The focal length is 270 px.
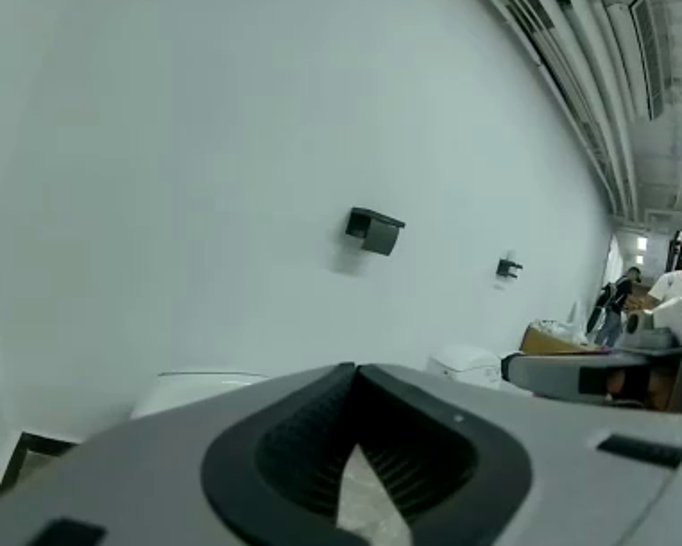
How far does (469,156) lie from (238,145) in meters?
1.060

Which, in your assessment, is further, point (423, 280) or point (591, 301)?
point (591, 301)

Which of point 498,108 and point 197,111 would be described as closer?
point 197,111

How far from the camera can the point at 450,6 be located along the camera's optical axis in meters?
0.873

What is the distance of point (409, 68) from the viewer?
874 mm

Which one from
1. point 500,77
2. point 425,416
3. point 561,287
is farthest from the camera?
point 561,287

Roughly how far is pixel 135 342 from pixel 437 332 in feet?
4.214

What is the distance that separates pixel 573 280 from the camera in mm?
2610

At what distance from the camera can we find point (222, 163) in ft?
2.254

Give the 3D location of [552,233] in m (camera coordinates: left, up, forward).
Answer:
(-1.801, 0.292, 1.922)

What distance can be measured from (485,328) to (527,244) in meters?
0.686

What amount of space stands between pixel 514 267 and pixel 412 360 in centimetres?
90.4

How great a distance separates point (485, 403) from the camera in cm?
7.6

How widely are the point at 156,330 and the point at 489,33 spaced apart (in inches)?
81.51

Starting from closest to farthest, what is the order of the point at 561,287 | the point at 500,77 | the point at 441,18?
the point at 441,18 < the point at 500,77 < the point at 561,287

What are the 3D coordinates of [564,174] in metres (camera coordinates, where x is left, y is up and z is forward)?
(-2.004, 0.830, 1.872)

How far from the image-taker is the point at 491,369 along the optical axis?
1127mm

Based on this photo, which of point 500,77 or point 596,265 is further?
point 596,265

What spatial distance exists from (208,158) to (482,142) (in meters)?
1.271

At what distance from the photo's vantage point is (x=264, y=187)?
2.499 feet

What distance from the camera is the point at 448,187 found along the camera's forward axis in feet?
3.722

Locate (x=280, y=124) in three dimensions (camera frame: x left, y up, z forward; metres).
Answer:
(0.187, 0.439, 0.726)

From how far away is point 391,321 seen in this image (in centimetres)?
116.3
